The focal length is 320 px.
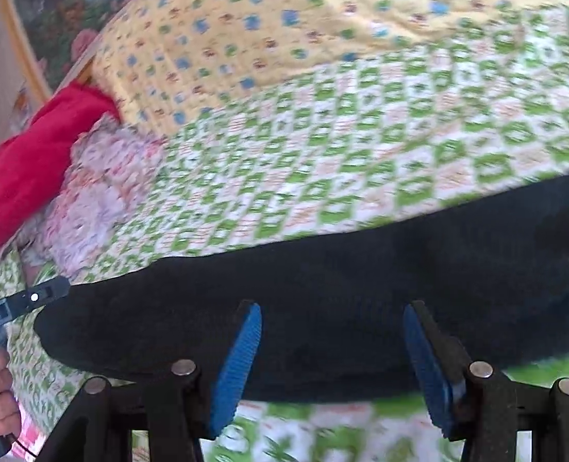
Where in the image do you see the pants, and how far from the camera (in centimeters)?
(335, 298), 22.7 centimeters

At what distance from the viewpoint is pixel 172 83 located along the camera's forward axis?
0.661m

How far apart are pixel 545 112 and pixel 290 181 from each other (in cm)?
33.5

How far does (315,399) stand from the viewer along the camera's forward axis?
181 millimetres

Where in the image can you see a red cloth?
(35, 164)

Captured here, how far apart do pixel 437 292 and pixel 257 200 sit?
0.936 ft

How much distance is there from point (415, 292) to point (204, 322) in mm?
183

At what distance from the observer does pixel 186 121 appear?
715mm

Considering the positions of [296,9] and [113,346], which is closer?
[113,346]

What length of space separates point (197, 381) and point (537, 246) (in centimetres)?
19.1

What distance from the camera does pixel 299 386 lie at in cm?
19.3

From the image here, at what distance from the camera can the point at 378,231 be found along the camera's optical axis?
251 millimetres

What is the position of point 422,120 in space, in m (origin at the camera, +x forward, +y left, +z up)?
(0.382, -0.183, 0.151)

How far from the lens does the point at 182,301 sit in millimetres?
303

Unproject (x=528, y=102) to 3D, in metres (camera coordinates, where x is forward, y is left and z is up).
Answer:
(0.269, -0.282, 0.154)

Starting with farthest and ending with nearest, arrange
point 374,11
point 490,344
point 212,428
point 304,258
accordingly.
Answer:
point 374,11
point 304,258
point 490,344
point 212,428

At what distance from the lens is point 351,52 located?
512 millimetres

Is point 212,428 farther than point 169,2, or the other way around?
point 169,2

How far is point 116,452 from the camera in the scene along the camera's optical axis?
2.18 inches
